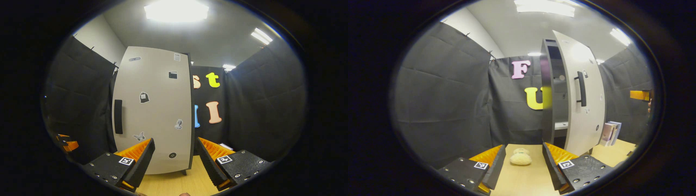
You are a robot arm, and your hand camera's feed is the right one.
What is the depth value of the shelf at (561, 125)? That's 44.7 centimetres.
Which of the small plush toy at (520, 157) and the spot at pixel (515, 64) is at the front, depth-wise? The small plush toy at (520, 157) sits closer.
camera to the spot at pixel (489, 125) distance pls Roughly 106.5 centimetres from the viewpoint.
